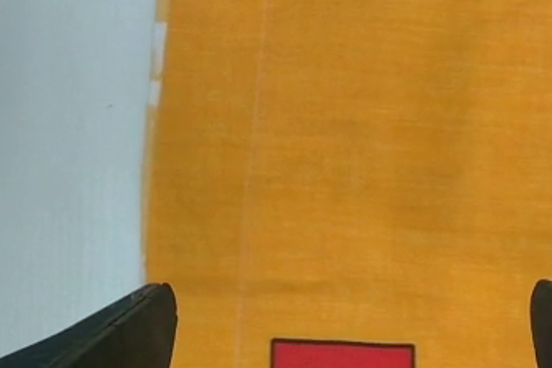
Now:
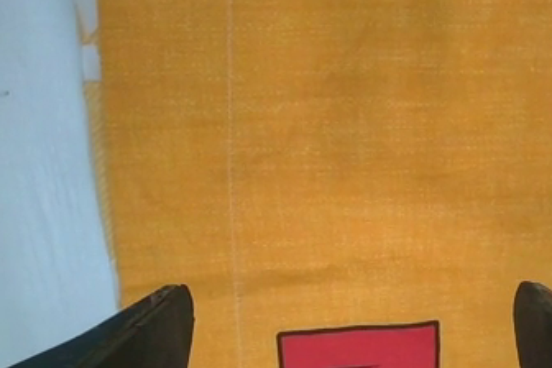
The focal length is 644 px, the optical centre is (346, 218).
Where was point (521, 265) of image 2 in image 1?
[487, 298]
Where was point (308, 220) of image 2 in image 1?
[305, 236]
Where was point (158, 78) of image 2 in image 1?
[200, 108]
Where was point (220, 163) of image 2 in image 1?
[239, 180]
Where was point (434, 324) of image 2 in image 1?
[410, 347]
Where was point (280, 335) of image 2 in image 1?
[273, 342]
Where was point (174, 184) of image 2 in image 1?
[201, 193]
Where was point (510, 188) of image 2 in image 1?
[476, 225]
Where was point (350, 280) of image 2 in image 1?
[338, 294]
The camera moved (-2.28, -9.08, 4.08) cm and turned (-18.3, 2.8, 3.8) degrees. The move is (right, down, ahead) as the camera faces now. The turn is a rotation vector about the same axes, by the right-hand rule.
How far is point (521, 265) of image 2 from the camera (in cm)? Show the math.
In image 1: (487, 298)
Lens distortion: small
With the camera's turn undone = (487, 298) rotated by (18.3, -2.8, -3.8) degrees = (454, 82)
Shift in y = 82 - 265 = -183 px
Pixels from centre = 82 - 218 = -136 px
Depth = (focal length · move down - pixels from centre · move ahead) / shift = (644 · (-9.08) - (-136) · 4.08) / (-183) = (-5847.52 - (-554.88)) / (-183) = -5292.64 / (-183) = 28.9 cm
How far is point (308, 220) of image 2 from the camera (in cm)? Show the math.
In image 1: (305, 236)
Lens distortion: small
With the camera's turn undone = (305, 236) rotated by (18.3, -2.8, -3.8) degrees = (265, 29)
Shift in y = 29 - 220 = -191 px
Pixels from centre = 29 - 218 = -189 px
Depth = (focal length · move down - pixels from centre · move ahead) / shift = (644 · (-9.08) - (-189) · 4.08) / (-191) = (-5847.52 - (-771.12)) / (-191) = -5076.4 / (-191) = 26.6 cm
